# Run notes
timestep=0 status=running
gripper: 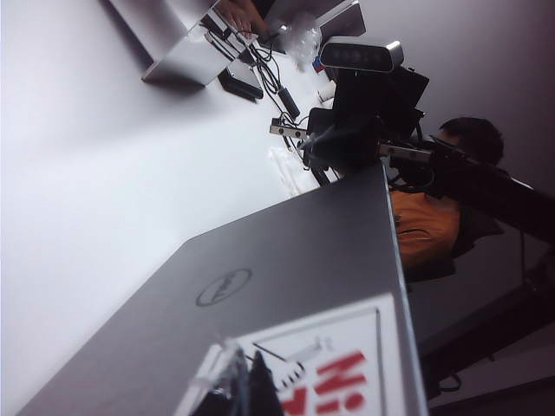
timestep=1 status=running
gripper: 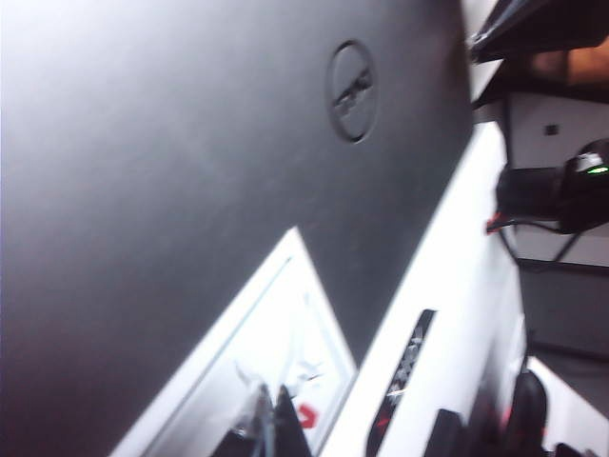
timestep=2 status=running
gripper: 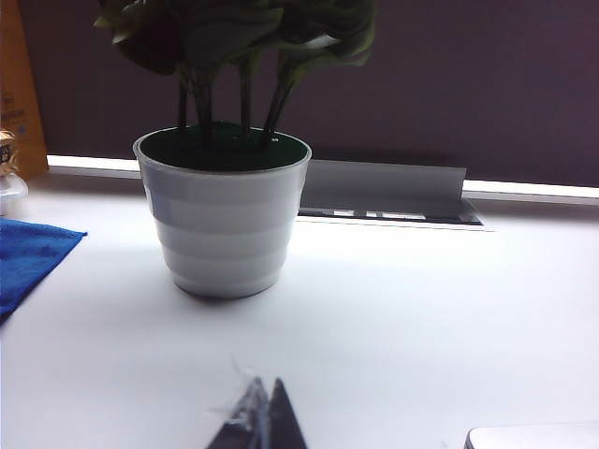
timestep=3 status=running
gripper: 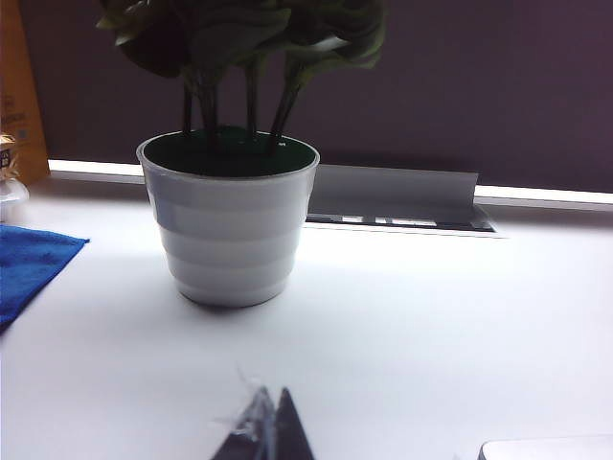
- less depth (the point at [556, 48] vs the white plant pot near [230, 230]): the white plant pot near [230, 230]
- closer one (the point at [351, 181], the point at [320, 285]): the point at [320, 285]
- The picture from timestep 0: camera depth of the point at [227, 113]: 29.2 inches
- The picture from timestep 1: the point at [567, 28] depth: 10.7 inches
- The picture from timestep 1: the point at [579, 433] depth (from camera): 24.2 inches
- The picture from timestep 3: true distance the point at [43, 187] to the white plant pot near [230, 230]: 17.1 inches
